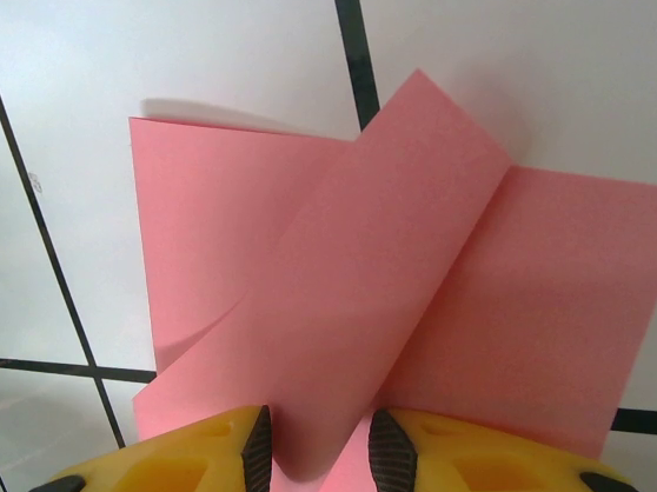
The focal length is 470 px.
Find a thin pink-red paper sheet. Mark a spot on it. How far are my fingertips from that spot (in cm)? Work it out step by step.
Where the fingertips would meet: at (330, 427), depth ≈ 9.3 cm
Thin pink-red paper sheet: at (397, 267), depth ≈ 7.4 cm
Ahead = object depth - fingertip depth = 7.4 - 9.3 = -1.9 cm
Right of the fingertips ≈ 1.0 cm
Down from the fingertips ≈ -3.2 cm
Distance = sqrt(ahead^2 + right^2 + down^2) = sqrt((-1.9)^2 + 1.0^2 + (-3.2)^2) = 3.9 cm
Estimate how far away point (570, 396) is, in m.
0.07
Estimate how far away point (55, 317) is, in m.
0.14
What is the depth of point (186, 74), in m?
0.09
